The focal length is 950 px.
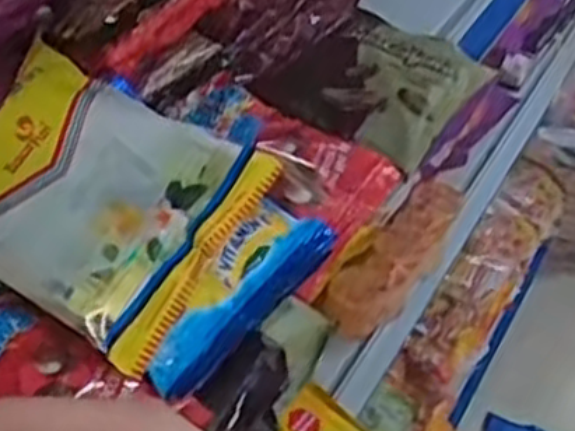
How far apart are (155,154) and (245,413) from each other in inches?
5.44

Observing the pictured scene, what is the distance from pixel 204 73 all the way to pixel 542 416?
1.82 m

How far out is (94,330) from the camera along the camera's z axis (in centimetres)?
43.2

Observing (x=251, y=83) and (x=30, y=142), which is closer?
(x=30, y=142)

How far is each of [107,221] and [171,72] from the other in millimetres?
210

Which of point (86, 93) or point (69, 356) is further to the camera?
point (86, 93)

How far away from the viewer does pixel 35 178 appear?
17.99 inches

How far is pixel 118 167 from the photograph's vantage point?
0.47 m

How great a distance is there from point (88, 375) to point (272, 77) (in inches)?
13.79

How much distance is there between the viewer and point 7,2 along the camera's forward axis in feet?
1.53

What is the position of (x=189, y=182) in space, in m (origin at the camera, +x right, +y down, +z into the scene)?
(-0.049, -0.017, 0.475)

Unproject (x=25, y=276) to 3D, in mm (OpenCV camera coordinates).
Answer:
(-122, 28, 435)

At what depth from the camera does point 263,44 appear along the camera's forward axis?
71.4 cm

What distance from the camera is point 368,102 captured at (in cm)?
69.2

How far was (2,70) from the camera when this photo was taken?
483 millimetres

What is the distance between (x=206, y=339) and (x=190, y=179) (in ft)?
0.27

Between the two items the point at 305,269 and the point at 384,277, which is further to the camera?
the point at 384,277

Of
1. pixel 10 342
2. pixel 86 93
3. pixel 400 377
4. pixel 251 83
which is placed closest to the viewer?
pixel 10 342

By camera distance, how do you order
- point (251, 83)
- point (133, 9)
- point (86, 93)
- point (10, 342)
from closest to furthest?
1. point (10, 342)
2. point (86, 93)
3. point (133, 9)
4. point (251, 83)

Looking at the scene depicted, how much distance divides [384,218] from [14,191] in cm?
67.4

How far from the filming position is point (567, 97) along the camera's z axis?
1.71 metres

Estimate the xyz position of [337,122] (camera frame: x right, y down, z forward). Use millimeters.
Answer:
(37, -69, 708)

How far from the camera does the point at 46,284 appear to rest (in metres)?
0.43
